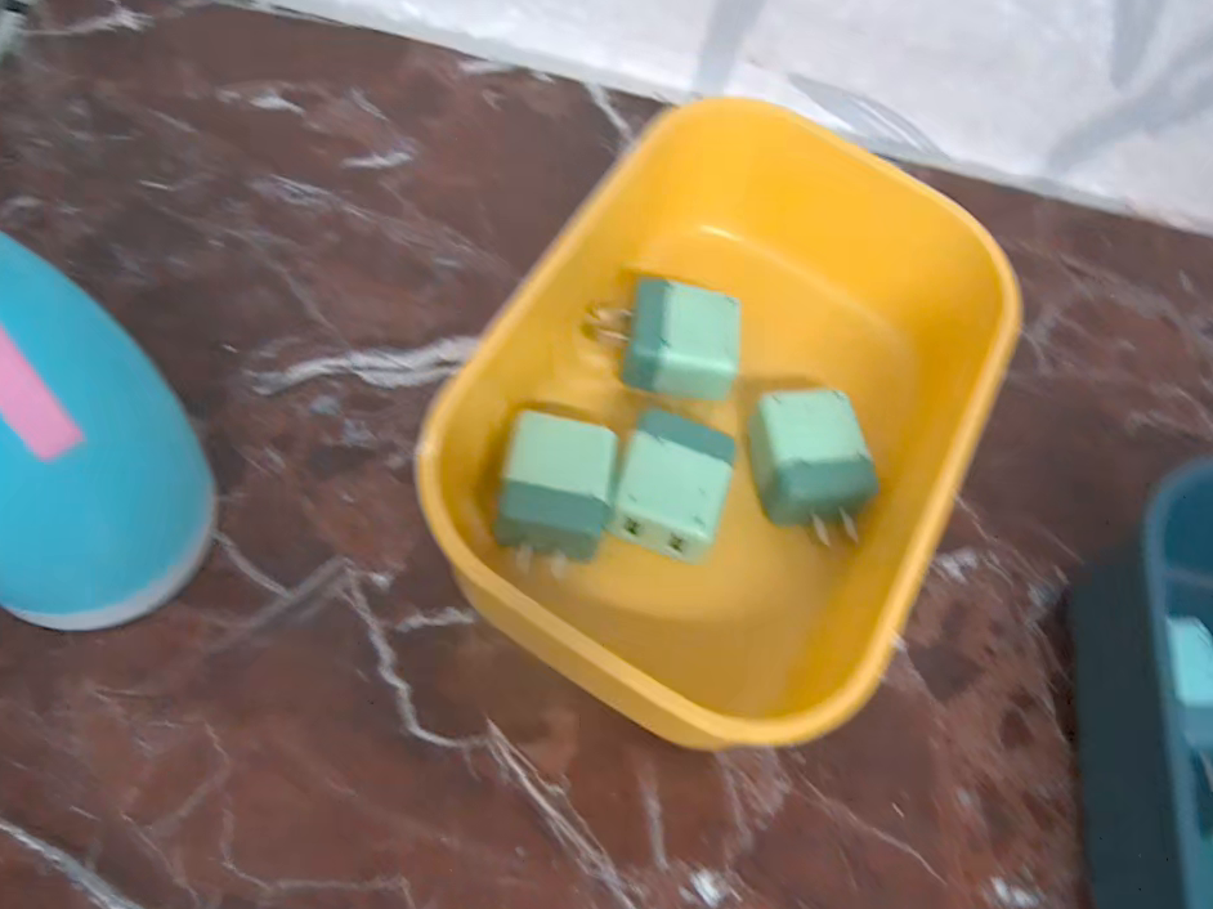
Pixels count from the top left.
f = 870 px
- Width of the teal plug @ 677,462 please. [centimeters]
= 4.1
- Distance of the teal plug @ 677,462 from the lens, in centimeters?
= 33.2
